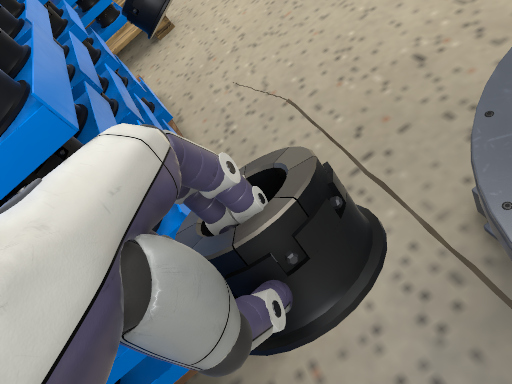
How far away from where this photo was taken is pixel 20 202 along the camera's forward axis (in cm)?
9.5

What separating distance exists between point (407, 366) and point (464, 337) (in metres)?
0.085

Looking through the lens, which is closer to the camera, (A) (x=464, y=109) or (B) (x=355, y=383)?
(B) (x=355, y=383)

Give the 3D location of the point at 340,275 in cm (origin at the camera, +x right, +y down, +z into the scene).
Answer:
(4.0, 4.0, 19.4)

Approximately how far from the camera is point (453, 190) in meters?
0.668

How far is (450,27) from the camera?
88.1cm

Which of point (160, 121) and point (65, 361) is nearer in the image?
point (65, 361)

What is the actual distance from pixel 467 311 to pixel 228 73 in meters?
0.975

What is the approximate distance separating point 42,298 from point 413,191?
70.6cm

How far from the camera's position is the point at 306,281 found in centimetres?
18.7

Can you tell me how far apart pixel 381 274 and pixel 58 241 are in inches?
24.87

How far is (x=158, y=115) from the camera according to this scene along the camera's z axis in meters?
1.069

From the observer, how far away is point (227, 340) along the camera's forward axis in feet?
0.384

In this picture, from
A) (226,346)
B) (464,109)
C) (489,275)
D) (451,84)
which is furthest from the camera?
(451,84)

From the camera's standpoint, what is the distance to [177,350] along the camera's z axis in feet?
0.346

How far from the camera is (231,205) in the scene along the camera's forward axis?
0.188 metres

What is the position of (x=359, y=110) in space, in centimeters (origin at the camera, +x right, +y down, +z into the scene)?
(22.6, -17.8, 88.4)

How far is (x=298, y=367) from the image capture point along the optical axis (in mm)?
638

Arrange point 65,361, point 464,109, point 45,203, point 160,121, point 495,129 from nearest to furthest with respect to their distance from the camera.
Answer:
1. point 65,361
2. point 45,203
3. point 495,129
4. point 464,109
5. point 160,121

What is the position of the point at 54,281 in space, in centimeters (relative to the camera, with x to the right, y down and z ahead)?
(-3.7, 1.7, 7.5)

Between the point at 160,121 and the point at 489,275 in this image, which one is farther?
the point at 160,121

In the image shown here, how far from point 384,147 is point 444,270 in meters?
0.278

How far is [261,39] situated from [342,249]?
3.967ft
